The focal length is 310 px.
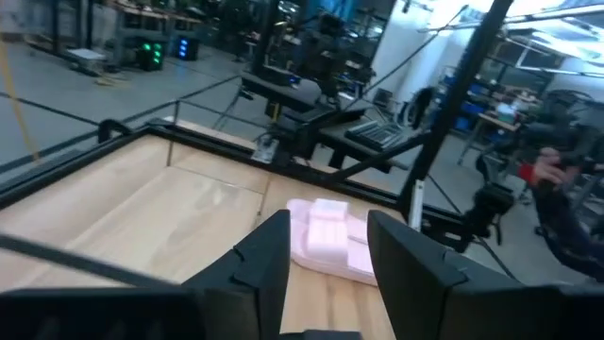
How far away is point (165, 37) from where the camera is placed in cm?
451.5

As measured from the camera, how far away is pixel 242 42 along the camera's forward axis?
493.1cm

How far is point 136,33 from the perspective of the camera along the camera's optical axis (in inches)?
163.83

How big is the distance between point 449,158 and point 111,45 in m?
4.83

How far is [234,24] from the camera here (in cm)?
482.1

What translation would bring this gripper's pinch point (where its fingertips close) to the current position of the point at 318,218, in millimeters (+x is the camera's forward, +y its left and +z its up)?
(490, -17, -71)

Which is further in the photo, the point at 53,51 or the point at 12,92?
the point at 53,51

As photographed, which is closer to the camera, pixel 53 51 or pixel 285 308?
pixel 285 308

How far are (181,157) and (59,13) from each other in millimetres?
4352

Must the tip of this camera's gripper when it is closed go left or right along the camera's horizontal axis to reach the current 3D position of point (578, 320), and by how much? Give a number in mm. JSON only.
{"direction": "right", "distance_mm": 23}

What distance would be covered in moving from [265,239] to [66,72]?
14.704 ft

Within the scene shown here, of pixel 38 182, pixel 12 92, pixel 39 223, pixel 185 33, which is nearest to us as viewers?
pixel 39 223

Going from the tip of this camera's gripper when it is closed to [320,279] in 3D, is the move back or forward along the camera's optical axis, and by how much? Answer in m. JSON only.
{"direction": "forward", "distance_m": 0.398}

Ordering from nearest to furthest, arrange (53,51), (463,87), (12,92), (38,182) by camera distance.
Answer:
1. (38,182)
2. (463,87)
3. (12,92)
4. (53,51)

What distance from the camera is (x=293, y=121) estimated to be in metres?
0.82

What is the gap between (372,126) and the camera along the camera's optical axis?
1.29 meters

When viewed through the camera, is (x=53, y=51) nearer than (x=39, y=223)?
No

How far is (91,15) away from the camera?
3.77 metres

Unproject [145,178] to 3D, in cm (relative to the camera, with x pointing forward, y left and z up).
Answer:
(60.8, 31.7, -1.2)

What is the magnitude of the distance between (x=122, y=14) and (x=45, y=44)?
3.175 feet

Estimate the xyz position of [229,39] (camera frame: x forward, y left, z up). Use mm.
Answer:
(4902, 1203, 2153)

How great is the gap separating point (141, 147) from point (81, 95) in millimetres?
2981

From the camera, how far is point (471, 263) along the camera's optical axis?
2.64 inches

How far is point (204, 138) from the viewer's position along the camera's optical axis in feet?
2.81

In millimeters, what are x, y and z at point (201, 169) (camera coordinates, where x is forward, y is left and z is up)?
(718, 242, 8)

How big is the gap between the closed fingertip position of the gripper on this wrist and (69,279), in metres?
0.40

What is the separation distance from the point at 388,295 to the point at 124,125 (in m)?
0.81
